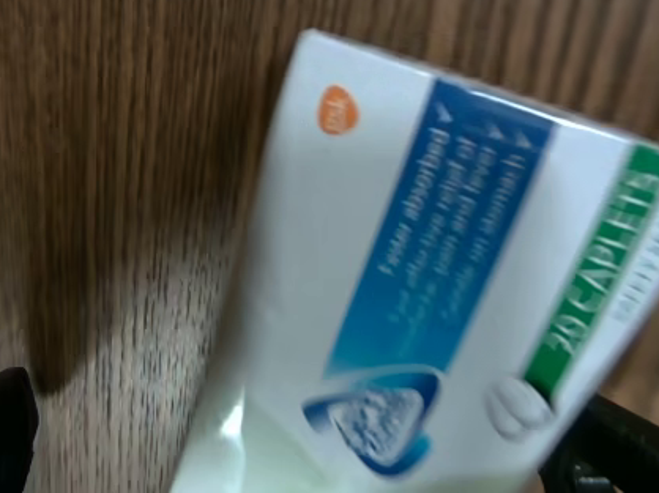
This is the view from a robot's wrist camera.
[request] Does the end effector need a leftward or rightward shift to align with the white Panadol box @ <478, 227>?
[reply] I'd say right.
